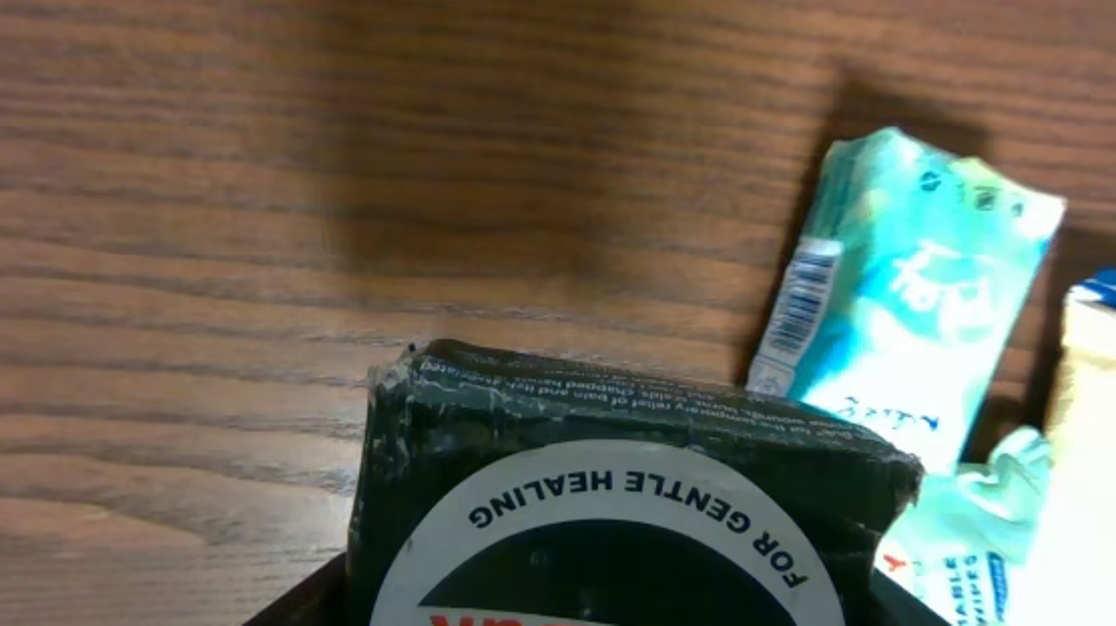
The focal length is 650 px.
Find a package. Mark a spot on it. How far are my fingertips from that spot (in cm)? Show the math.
Where the fingertips would meet: pixel (574, 590), depth ≈ 9.5 cm
Package: pixel (619, 526), depth ≈ 6.8 cm
Ahead = object depth − fingertip depth = 6.8 − 9.5 = -2.7 cm
Right of the fingertips ≈ 0.5 cm
Down from the fingertips ≈ -1.6 cm
Distance = √(ahead² + right² + down²) = √((-2.7)² + 0.5² + (-1.6)²) = 3.2 cm
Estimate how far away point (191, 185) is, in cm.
14.4
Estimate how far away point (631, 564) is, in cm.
6.8
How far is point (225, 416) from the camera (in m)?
0.157
